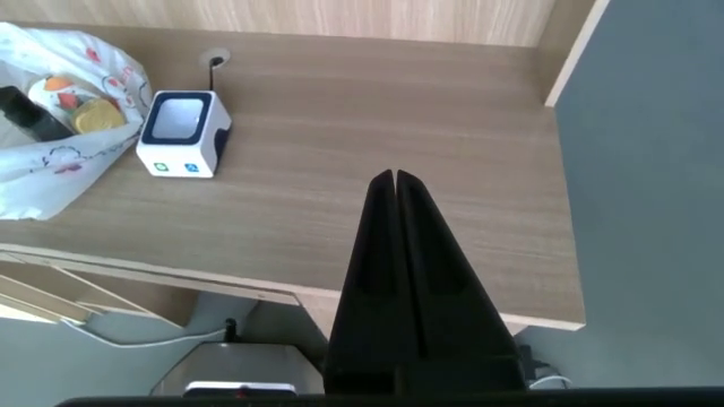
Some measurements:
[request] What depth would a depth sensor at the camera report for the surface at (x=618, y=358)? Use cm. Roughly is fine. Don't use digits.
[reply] one hundred eleven centimetres
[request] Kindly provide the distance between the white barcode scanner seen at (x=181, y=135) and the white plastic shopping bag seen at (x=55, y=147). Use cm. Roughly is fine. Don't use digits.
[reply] fifteen centimetres
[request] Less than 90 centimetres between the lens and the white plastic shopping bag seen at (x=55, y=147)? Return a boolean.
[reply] true
